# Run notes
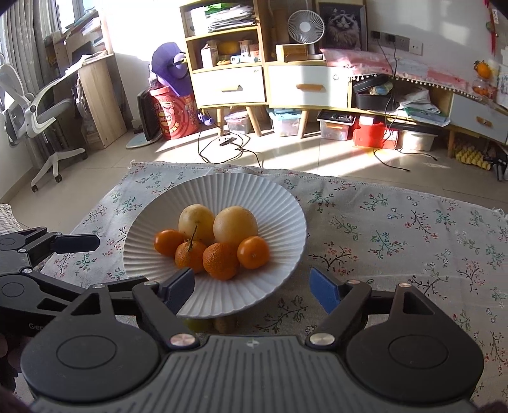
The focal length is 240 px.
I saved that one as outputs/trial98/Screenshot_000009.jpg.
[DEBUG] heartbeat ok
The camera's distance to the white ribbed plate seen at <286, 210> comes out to 208 mm.
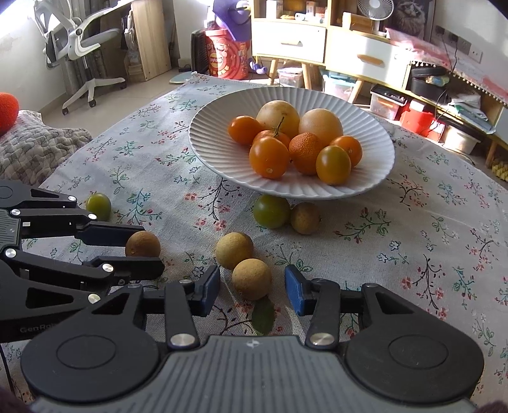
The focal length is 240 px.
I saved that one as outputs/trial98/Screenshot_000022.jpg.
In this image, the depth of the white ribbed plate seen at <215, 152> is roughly 156 mm.
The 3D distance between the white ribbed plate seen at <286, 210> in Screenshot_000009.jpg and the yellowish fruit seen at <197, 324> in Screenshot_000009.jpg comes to 121 mm.
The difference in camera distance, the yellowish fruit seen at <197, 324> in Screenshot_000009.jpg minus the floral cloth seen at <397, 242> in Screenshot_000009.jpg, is -43 mm.
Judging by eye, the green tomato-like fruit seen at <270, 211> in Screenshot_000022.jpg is 135 mm from the camera.
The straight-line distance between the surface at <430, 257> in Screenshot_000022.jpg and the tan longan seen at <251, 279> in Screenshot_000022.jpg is 121 mm.
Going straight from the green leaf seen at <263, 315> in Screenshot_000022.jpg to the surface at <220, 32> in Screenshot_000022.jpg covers 1051 mm.
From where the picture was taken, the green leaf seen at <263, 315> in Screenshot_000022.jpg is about 111 mm away.
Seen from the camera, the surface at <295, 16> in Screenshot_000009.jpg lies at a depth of 602 mm.
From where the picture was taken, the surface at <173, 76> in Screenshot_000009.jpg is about 812 mm away.
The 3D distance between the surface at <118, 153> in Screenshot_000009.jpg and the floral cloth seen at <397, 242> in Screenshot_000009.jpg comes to 1251 mm.
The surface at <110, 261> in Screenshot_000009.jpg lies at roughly 212 mm from the camera.
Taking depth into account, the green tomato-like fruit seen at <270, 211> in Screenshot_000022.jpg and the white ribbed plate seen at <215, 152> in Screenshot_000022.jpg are 57 mm apart.
